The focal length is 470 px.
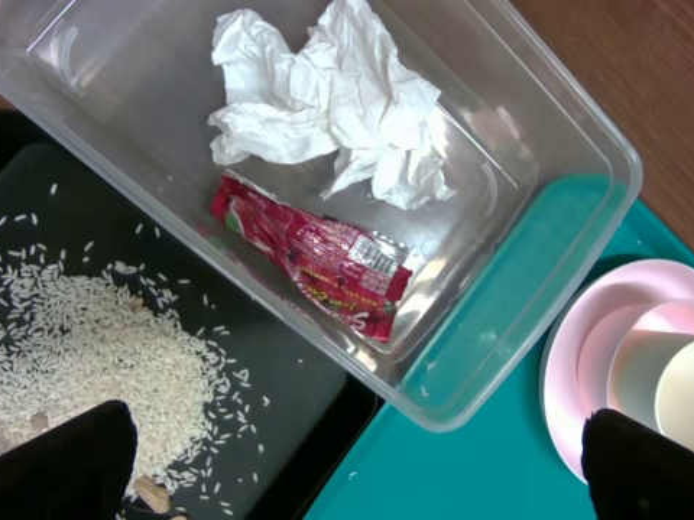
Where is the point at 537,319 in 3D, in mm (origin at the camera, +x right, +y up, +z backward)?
(99, -31, -242)

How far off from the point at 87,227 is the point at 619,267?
36.5 cm

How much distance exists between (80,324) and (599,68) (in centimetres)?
41.2

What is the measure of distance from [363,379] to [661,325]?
0.232 metres

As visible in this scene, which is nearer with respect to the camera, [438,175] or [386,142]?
[386,142]

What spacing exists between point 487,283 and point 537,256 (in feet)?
0.125

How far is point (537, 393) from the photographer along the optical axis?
1.167 ft

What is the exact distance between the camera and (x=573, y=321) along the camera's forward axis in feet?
1.122

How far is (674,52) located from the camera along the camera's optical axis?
37.0 cm

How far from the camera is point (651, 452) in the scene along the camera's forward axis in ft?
0.239

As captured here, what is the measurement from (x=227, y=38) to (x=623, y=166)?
234mm

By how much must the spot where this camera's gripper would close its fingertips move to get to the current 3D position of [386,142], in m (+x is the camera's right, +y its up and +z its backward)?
(0.021, 0.102, -0.175)

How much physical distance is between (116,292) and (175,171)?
0.084 metres

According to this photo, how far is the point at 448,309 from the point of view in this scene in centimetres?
33.1

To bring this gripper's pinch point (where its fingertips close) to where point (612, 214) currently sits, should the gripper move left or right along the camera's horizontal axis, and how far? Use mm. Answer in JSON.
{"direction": "right", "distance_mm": 140}

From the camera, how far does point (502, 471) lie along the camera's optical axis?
355mm

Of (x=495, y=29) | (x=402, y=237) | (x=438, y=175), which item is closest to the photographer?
(x=495, y=29)

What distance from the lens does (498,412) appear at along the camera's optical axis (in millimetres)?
351

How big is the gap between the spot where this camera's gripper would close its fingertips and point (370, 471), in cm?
26.7

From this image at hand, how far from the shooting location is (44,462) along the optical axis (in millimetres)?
70

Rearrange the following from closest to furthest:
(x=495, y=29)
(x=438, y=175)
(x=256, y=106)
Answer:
1. (x=495, y=29)
2. (x=256, y=106)
3. (x=438, y=175)

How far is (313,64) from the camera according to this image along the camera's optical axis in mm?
261

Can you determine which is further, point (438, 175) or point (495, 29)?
point (438, 175)

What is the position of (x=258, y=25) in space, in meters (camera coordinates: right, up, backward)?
(-0.051, 0.136, -0.273)

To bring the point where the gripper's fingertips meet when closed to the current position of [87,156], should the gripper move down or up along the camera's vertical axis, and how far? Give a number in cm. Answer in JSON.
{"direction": "up", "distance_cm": 7.8}

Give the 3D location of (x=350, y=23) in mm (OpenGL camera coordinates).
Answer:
(2, 137, -273)

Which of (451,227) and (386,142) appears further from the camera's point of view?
(451,227)
